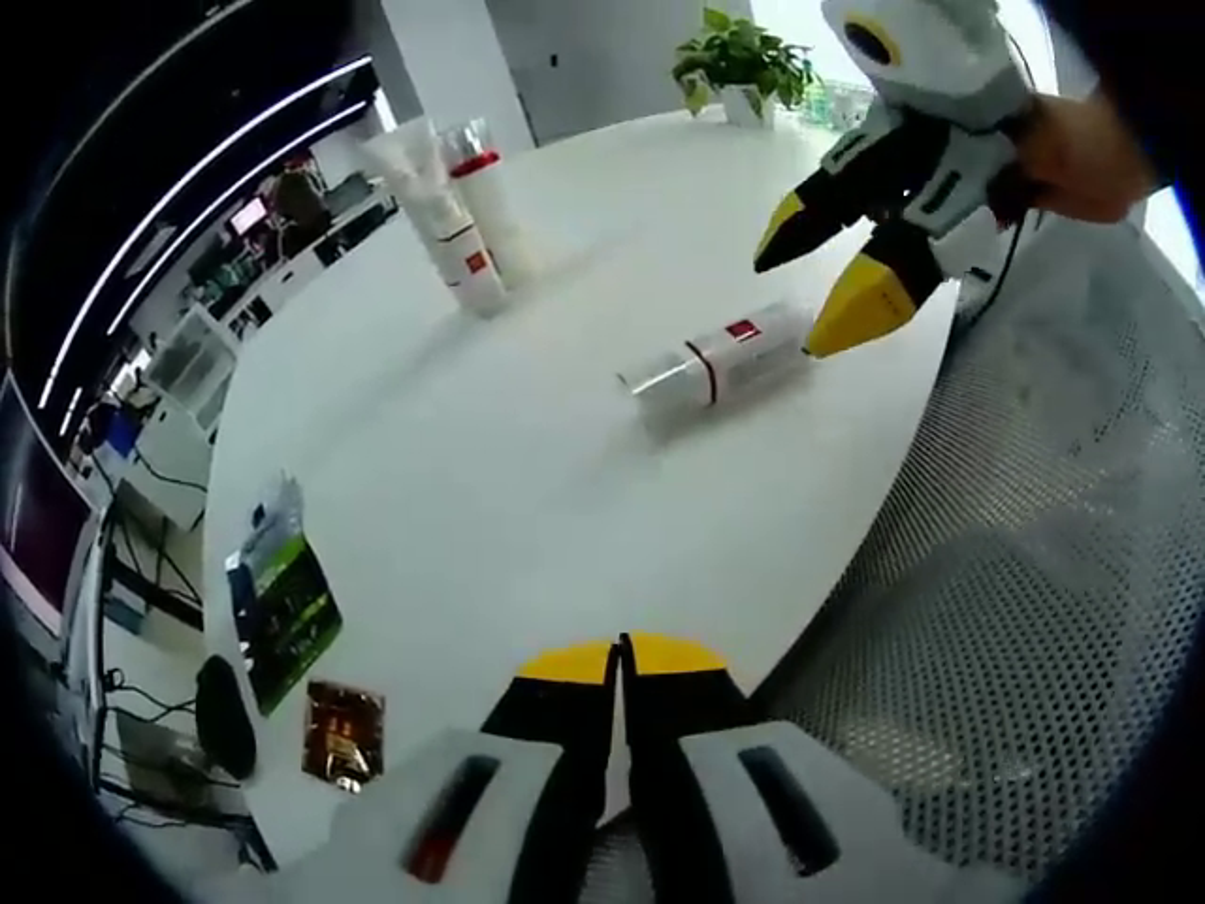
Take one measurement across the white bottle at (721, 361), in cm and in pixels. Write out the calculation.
Physical size ≈ 3.4 cm
Edge pixels: (709, 333), (735, 394)
Apparent size = √((735 - 709)² + (394 - 333)²) = 66 px
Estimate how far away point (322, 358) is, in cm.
38.0
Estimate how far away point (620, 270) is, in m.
0.313
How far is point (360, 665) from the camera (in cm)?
15.7
